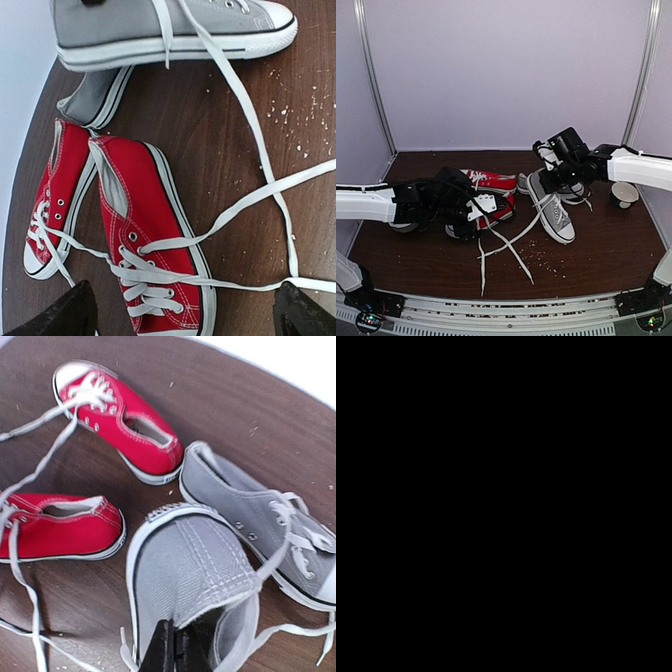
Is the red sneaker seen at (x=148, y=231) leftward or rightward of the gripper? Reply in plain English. To grasp the red sneaker seen at (x=148, y=231), the jaws have to slide left.
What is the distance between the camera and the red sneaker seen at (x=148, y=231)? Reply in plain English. The z-distance from the camera to the red sneaker seen at (x=148, y=231) is 21.8 cm.
